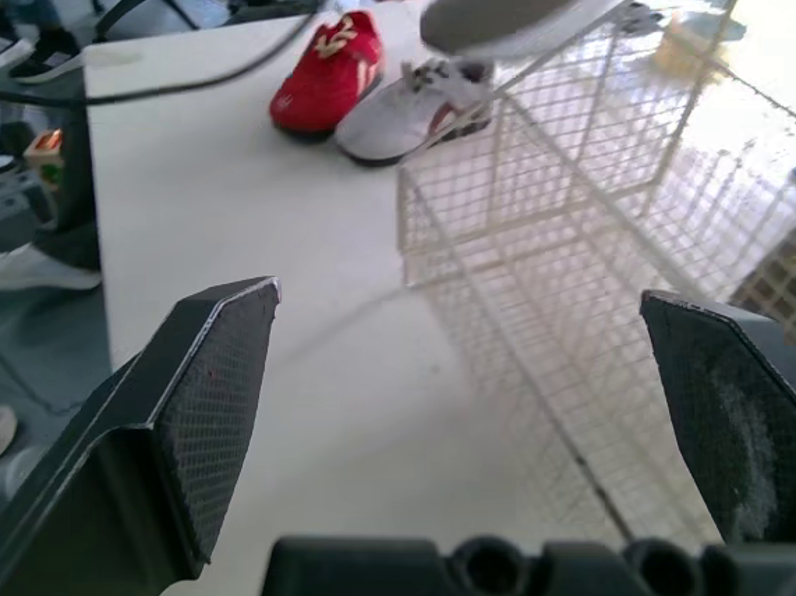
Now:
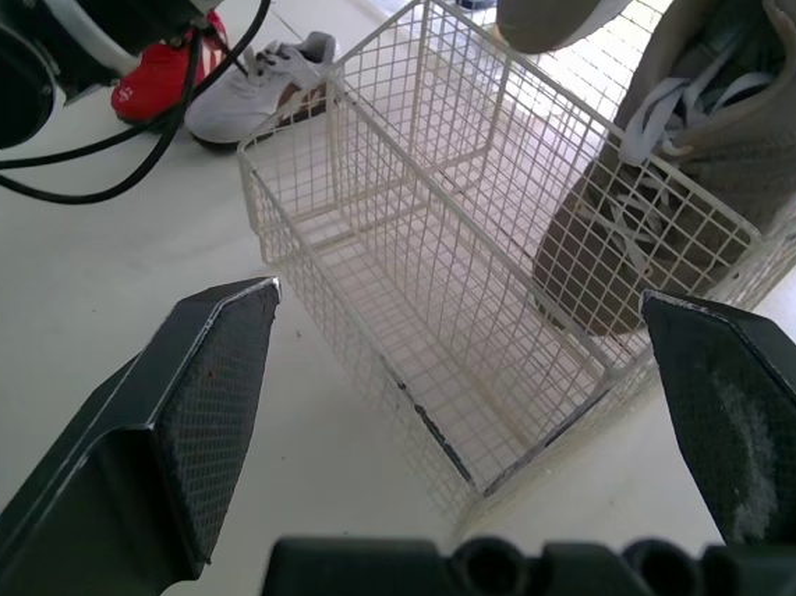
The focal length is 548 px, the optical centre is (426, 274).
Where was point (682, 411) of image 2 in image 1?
on the gripper
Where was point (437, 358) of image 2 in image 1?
[593, 416]
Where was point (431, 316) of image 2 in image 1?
[587, 366]
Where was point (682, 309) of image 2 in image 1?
on the gripper
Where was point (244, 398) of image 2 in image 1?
on the gripper
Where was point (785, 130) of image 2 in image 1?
out of view
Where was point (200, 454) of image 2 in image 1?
on the gripper
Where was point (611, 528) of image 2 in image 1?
out of view
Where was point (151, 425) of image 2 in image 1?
on the gripper
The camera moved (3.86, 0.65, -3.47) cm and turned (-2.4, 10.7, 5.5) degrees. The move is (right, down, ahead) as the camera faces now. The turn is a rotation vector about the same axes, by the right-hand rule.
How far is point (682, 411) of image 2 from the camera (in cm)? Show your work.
In image 1: it moves with the camera, so can't triangulate
Estimated depth ≈ 8.6 cm
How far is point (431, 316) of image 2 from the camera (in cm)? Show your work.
In image 1: (587, 366)
Lens distortion: small
With the camera's turn undone = (587, 366) rotated by (2.4, -10.7, -5.5) degrees = (487, 329)
Disparity in x = 487 − 431 = 56 px
Pixels from centre = 487 − 426 = 61 px
Depth = (focal length × move right − pixels from centre × move ahead) / disparity = (548 × 3.86 − 61 × (-3.47)) / 56 = (2115.28 − (-211.67)) / 56 = 2326.95 / 56 = 41.6 cm
